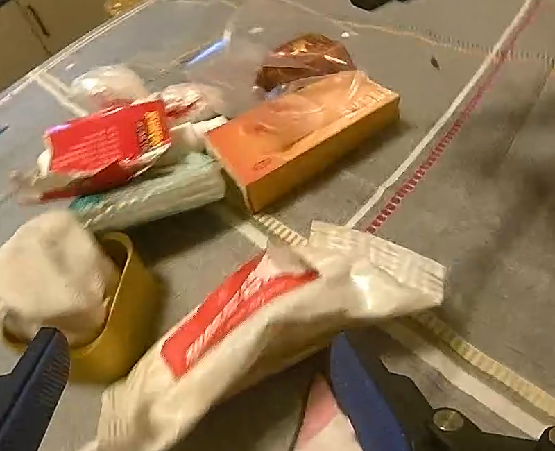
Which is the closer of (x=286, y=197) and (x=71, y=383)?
(x=71, y=383)

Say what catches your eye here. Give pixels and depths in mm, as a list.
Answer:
- grey tablecloth [551,202]: 174 mm
- red-and-white wrapper [266,321]: 115 mm

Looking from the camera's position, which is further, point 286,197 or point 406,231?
point 286,197

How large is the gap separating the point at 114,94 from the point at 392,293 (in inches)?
8.52

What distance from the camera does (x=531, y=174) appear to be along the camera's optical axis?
0.187 m

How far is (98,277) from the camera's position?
159 mm

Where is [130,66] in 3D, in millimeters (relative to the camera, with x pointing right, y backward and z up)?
(-142, -386, 160)

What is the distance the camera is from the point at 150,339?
179mm

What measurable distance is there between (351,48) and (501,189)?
172mm

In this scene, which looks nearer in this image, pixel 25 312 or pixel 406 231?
pixel 25 312

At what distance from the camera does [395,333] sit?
156 mm

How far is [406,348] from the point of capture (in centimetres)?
15.1

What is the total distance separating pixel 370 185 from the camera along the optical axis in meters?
0.210

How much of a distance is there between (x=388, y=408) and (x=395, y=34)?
0.984 ft

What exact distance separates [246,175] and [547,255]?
0.144m

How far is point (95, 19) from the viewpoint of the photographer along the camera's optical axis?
1322 mm

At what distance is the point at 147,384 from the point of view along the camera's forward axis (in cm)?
13.2

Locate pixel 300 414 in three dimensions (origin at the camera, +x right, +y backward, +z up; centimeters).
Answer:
(1.0, -14.3, -6.8)
